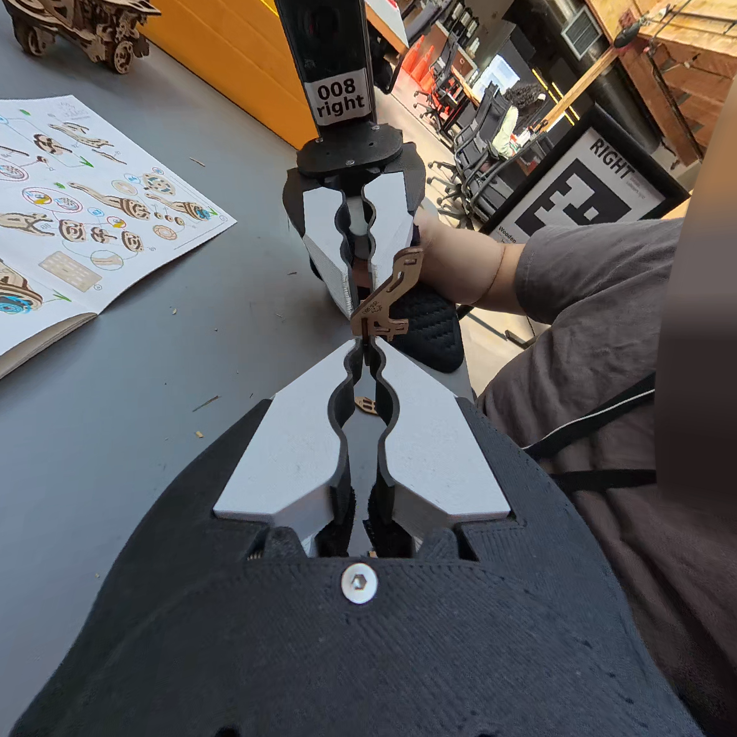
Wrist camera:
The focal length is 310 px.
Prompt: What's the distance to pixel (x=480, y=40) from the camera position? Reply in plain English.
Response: Relative to the camera, pixel (x=480, y=40) sits at a depth of 493.7 centimetres.

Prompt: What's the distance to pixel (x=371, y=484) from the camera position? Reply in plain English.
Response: Relative to the camera, pixel (x=371, y=484) sits at a depth of 22.7 centimetres.

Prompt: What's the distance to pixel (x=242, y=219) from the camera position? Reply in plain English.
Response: Relative to the camera, pixel (x=242, y=219) sits at a depth of 28.7 centimetres.

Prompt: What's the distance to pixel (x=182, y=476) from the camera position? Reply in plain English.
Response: Relative to the camera, pixel (x=182, y=476) sits at a depth of 7.2 centimetres.

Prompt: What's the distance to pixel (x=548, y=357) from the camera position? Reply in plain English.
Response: Relative to the camera, pixel (x=548, y=357) sits at a depth of 36.4 centimetres.

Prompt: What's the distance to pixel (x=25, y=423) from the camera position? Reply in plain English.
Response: Relative to the camera, pixel (x=25, y=423) sits at a depth of 13.7 centimetres.

